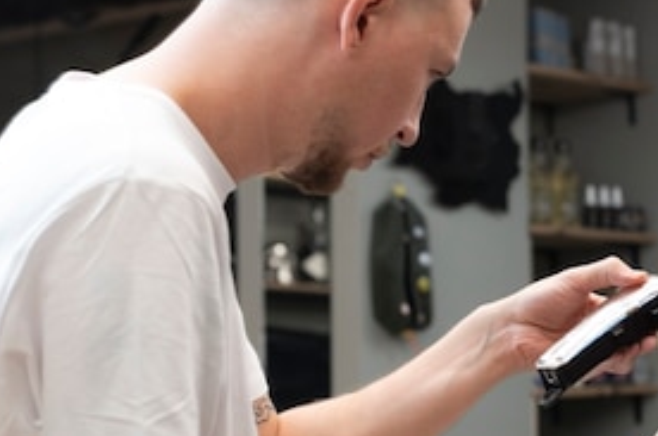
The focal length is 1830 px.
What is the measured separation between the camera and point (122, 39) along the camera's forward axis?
6.32 meters

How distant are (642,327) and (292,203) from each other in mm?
4085

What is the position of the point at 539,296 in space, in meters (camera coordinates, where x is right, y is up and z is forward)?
(0.22, -0.08, 1.88)

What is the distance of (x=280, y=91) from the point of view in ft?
4.79

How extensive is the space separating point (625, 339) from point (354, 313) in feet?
12.4

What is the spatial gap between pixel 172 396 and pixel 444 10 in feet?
1.46

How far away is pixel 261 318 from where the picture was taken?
545cm

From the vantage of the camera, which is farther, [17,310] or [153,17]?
[153,17]

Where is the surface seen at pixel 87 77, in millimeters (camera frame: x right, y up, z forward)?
(-192, 111, 1464)

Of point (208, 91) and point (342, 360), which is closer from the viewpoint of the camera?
point (208, 91)

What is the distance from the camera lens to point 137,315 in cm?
125

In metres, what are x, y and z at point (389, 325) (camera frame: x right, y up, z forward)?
(0.18, -0.32, 5.44)

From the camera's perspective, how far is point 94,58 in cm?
632

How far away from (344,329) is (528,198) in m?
0.91

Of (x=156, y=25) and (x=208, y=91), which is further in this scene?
(x=156, y=25)

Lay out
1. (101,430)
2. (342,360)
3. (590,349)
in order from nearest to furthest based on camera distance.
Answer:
(101,430) → (590,349) → (342,360)

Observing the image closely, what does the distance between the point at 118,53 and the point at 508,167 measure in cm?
144

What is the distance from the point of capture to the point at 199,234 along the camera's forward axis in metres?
1.30

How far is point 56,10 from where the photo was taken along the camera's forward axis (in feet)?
20.5

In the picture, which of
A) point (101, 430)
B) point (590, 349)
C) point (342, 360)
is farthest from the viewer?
point (342, 360)

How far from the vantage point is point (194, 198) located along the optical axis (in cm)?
131

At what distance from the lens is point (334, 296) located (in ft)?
18.0

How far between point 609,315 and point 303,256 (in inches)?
159
